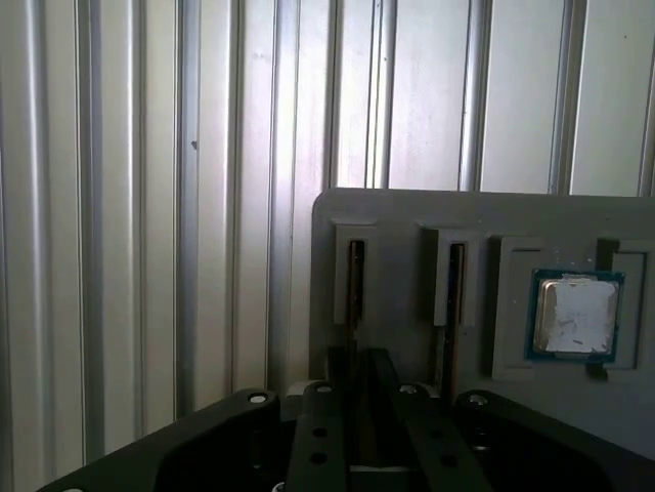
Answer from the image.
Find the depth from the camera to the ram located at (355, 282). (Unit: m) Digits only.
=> 0.150
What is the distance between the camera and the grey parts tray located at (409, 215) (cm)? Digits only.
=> 16.2
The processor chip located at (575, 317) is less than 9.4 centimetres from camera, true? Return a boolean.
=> false
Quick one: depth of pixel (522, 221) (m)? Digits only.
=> 0.162
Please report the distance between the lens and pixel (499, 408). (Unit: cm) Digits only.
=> 11.3
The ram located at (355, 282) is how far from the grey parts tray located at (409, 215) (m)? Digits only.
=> 0.036
